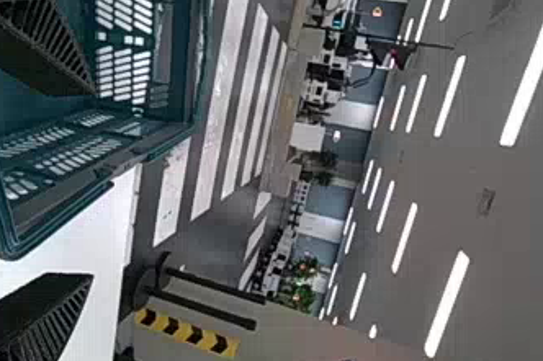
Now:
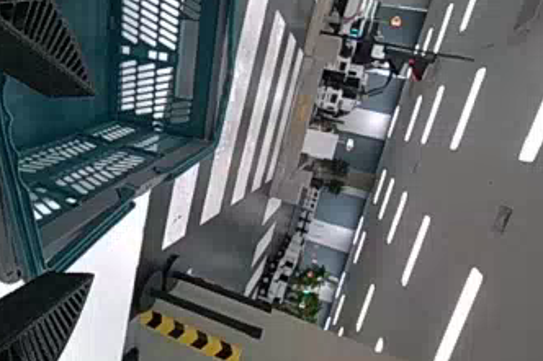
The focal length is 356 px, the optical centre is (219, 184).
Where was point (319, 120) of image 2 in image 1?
[306, 113]
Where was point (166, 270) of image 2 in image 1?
[158, 267]
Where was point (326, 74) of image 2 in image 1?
[311, 67]
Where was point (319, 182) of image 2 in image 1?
[309, 174]
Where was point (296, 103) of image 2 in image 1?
[282, 96]
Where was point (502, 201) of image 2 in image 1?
[486, 185]
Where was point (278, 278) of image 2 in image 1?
[272, 271]
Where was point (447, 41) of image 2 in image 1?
[427, 31]
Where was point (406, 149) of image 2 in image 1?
[392, 139]
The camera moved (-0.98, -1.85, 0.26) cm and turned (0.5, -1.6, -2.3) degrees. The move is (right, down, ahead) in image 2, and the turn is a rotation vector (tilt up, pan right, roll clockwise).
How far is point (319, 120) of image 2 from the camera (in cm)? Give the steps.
Same point in image 1: (306, 113)
Lens distortion: small
Corrected for the turn = (306, 113) rotated by (-0.5, 1.6, 2.3) degrees = (319, 119)
Disparity in y = 119 - 120 = -1 px, too small to triangulate
Depth by eye ~ 949.9 cm
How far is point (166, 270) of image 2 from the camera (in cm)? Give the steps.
Same point in image 1: (158, 267)
Lens distortion: small
Corrected for the turn = (158, 267) rotated by (-0.5, 1.6, 2.3) degrees = (165, 268)
Disparity in y = 268 - 270 = -2 px, too small to triangulate
Depth by eye ~ 289.0 cm
